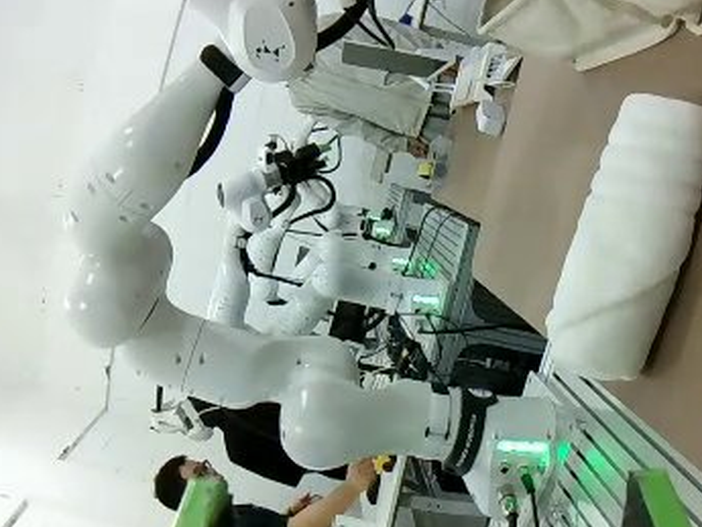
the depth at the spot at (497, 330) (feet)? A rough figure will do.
7 ft.

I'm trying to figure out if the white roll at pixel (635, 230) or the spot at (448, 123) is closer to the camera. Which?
The white roll at pixel (635, 230).

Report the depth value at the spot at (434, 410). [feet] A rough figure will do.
3 ft.

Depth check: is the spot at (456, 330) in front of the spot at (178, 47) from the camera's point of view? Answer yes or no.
Yes.

